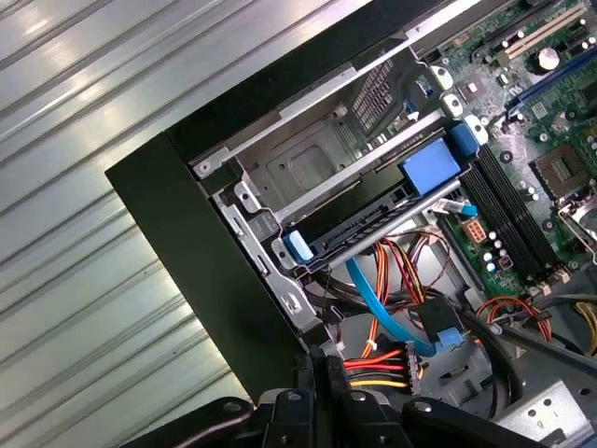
The point at [399, 300] lies at roughly 0.29 m from the camera.
In this photo, of the point at [312, 371] and the point at [409, 67], the more distant one is the point at [409, 67].
Looking through the camera, the point at [118, 91] is about 0.35 m away.
